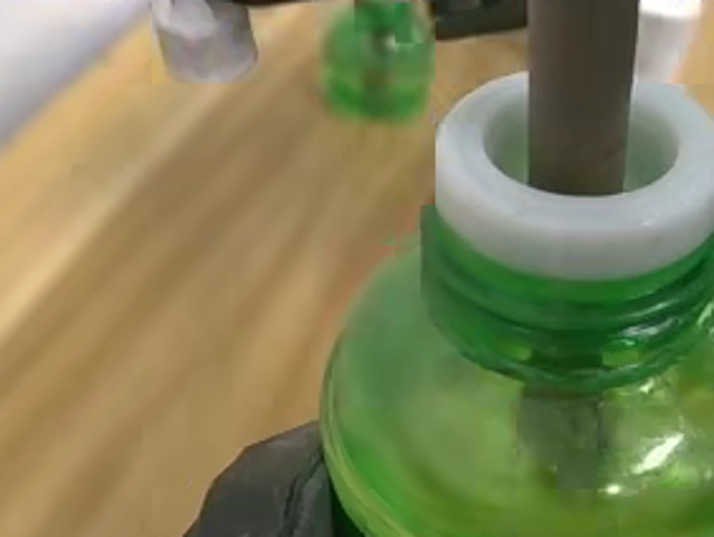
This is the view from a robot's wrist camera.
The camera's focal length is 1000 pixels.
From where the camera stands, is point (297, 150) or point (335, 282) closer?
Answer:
Point (335, 282).
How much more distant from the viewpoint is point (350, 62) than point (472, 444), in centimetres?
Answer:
31.9 centimetres.
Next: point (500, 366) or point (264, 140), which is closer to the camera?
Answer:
Point (500, 366).
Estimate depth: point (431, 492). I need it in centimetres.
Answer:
7.3 centimetres.
